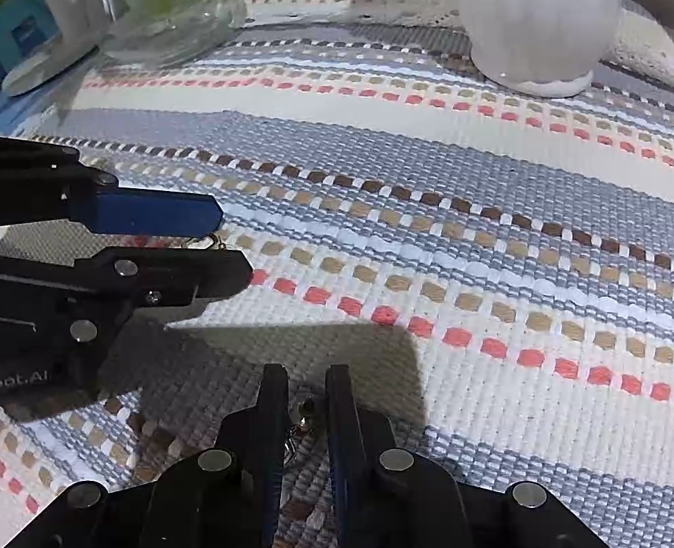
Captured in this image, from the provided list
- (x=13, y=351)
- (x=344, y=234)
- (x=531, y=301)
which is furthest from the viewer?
(x=344, y=234)

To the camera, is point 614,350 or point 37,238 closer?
point 614,350

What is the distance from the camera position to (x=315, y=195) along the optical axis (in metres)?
0.18

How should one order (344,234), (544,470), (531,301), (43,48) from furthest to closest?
(43,48) > (344,234) > (531,301) > (544,470)

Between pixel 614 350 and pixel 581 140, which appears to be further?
pixel 581 140

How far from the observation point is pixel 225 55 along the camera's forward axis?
27.9 centimetres

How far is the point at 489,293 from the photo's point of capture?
0.14 metres

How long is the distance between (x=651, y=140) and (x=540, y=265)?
0.12m

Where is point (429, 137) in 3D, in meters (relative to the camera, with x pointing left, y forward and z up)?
(-0.044, 0.193, 0.064)

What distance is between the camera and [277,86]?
237mm

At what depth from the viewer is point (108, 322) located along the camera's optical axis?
10.1 cm

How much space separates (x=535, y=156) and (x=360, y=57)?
131mm

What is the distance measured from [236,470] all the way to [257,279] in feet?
0.31

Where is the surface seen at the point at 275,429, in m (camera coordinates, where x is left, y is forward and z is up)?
(0.013, 0.087, -0.033)

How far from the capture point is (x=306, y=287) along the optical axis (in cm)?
15.5

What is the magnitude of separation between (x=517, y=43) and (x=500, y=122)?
0.140 feet

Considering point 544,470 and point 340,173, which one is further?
point 340,173

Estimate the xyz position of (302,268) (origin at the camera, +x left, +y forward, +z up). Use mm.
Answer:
(13, 160, 2)

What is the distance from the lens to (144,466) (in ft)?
0.40

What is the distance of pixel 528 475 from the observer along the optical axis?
10.7 centimetres

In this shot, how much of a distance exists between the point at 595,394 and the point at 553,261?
0.05m

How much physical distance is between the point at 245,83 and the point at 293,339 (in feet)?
0.59

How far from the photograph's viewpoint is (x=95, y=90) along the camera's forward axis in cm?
29.4
